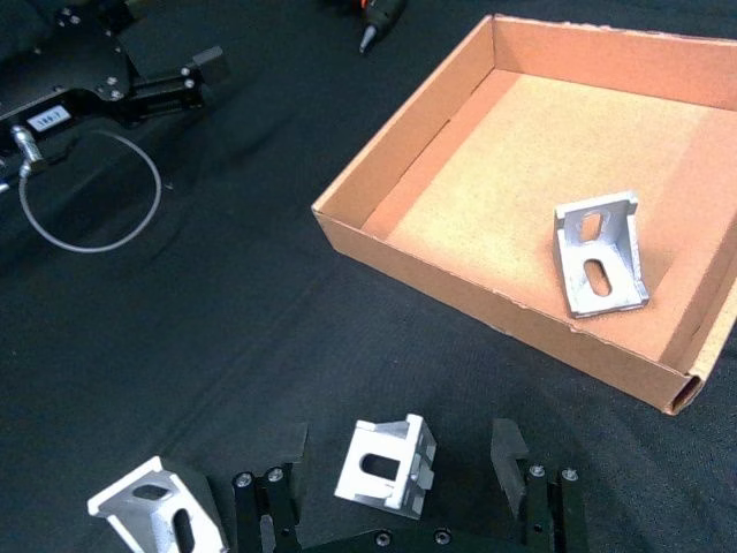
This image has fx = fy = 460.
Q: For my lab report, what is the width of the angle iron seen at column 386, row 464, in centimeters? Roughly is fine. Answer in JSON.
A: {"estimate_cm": 4}
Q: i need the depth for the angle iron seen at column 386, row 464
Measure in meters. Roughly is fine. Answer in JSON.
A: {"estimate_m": 0.21}
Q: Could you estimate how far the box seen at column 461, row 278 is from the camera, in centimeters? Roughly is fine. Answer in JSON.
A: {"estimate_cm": 21}
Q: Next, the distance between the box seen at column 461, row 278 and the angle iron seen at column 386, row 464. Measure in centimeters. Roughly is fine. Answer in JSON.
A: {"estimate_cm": 9}
